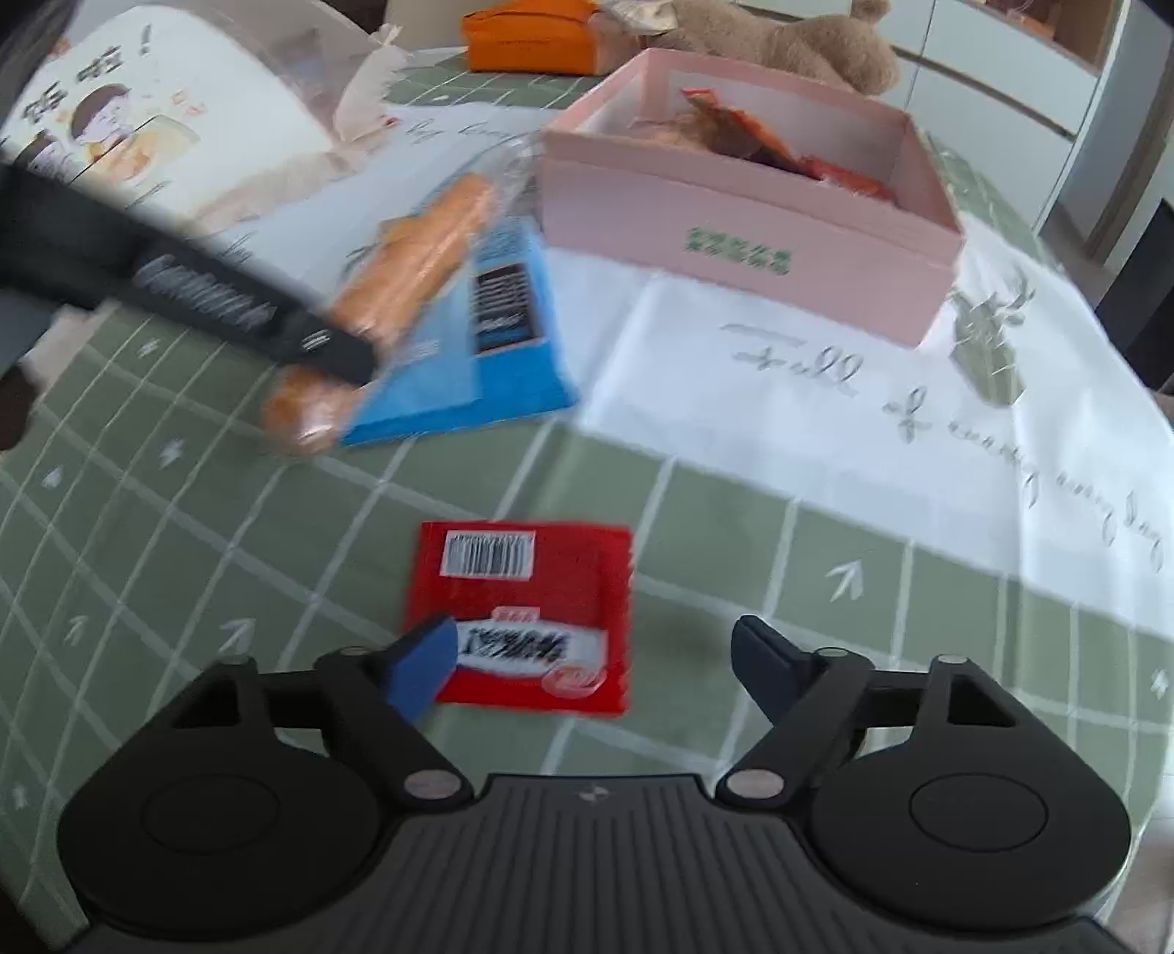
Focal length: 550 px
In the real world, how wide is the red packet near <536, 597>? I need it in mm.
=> Approximately 70 mm
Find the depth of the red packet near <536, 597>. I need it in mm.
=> Approximately 164 mm
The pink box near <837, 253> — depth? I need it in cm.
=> Approximately 20.6 cm
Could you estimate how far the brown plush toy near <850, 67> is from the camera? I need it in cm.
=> Approximately 30.6 cm
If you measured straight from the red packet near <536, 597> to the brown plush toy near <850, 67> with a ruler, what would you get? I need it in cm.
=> Approximately 46.4 cm
